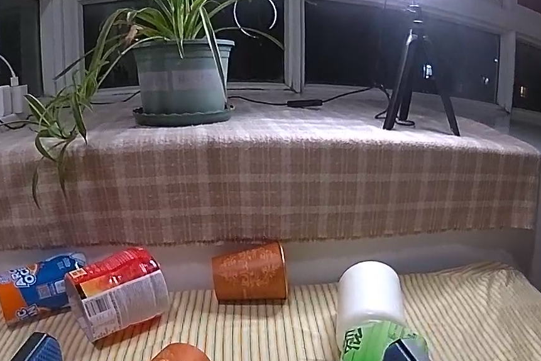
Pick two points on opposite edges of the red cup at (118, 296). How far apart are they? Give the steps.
Actual size ≈ 7.9 cm
Edges: (103, 258), (131, 326)
Apparent size = √((131 − 103)² + (326 − 258)²) = 74 px
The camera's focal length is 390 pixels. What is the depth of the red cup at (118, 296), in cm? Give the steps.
Distance = focal length × actual size / apparent size = 390 × 7.9 / 74 = 41.6 cm
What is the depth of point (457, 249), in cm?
52.0
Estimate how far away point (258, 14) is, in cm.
107.9
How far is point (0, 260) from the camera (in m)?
0.482
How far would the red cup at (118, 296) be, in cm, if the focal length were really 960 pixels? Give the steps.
Distance = focal length × actual size / apparent size = 960 × 7.9 / 74 = 102.5 cm
